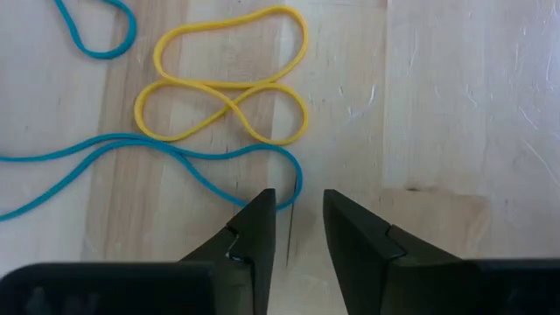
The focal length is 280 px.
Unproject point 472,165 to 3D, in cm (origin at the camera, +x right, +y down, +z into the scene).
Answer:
(7.9, 0.4, 11.5)

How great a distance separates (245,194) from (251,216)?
36mm

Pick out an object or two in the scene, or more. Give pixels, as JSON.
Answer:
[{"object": "yellow rubber band", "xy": [222, 87]}]

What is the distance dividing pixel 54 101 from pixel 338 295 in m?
0.145

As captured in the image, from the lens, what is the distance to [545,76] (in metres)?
0.119

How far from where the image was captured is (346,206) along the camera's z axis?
0.090 metres

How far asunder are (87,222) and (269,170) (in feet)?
0.253

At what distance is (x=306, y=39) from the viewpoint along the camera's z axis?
125 mm

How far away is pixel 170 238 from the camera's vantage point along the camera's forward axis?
0.374ft

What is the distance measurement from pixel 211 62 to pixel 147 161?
0.050 m

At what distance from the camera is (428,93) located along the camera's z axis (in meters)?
0.120

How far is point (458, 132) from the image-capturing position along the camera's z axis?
0.117 m

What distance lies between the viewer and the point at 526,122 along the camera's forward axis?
0.383 ft

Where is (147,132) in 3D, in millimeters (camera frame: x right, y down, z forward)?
(-55, -10, 119)

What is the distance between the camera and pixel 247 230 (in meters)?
0.072
